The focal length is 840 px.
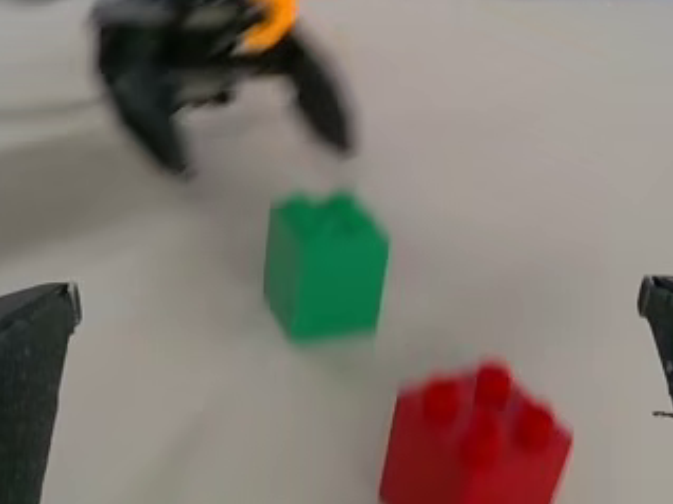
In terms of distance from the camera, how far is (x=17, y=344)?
0.272 feet

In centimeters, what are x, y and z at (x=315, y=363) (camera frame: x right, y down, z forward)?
(-0.7, 3.7, 27.3)

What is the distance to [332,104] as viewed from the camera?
0.363m

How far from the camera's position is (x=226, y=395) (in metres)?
0.256

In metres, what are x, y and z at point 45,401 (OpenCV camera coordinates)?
(-0.032, 0.017, 0.091)

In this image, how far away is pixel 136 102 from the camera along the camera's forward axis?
12.49 inches

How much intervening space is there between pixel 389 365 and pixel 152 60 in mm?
158

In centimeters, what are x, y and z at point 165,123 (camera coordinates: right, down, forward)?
(-6.6, -4.9, 31.8)

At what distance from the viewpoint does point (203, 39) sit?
354 millimetres

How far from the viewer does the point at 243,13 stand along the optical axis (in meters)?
0.356

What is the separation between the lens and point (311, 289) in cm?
26.6

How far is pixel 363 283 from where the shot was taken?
0.274m

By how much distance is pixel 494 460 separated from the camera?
0.186 m
